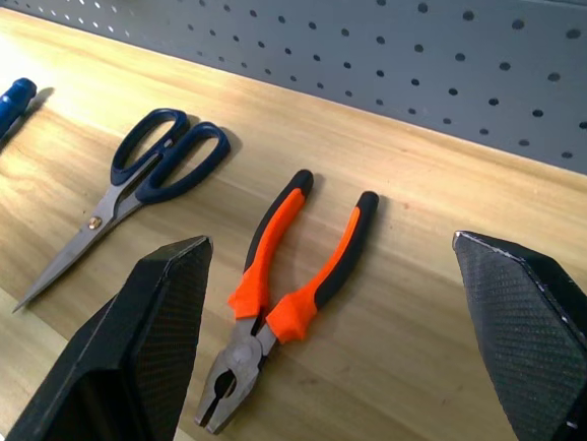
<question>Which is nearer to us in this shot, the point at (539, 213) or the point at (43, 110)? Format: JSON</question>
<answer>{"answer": "point at (539, 213)"}</answer>
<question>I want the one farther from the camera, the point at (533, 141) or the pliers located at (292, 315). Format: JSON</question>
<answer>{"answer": "point at (533, 141)"}</answer>
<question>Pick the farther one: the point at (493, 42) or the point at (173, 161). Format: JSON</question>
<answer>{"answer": "point at (173, 161)"}</answer>
